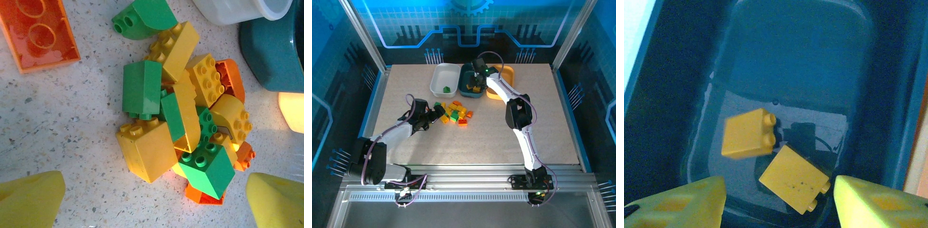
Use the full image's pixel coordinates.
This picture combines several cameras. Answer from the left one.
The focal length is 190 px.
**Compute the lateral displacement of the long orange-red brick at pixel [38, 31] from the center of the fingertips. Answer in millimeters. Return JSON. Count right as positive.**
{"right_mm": -65}

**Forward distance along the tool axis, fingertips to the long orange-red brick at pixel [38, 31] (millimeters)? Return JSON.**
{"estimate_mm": 42}

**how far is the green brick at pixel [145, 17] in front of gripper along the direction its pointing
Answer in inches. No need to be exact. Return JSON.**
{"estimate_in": 3}

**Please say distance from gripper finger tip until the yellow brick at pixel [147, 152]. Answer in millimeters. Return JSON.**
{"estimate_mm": 43}

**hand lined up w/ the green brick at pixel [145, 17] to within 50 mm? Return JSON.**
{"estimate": false}

